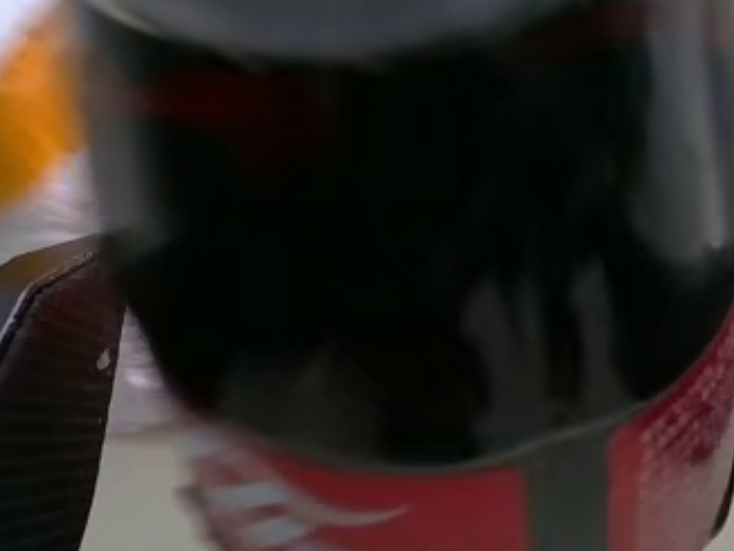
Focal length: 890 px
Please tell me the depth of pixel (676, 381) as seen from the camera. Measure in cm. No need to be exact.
8 centimeters
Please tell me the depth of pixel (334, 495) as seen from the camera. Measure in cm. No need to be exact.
7 centimeters
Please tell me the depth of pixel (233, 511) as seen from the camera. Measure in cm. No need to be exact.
8 centimeters
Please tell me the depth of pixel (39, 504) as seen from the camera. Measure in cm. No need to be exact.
7 centimeters
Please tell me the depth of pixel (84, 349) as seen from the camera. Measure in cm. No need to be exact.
8 centimeters
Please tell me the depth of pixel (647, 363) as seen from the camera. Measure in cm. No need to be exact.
7 centimeters
